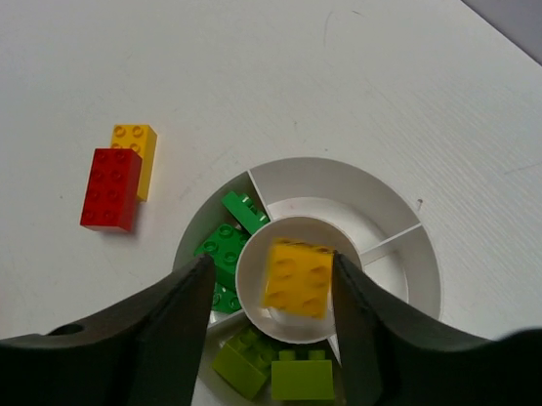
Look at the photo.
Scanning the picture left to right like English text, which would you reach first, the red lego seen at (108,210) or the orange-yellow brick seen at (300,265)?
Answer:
the red lego
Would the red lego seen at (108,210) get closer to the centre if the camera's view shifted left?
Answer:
yes
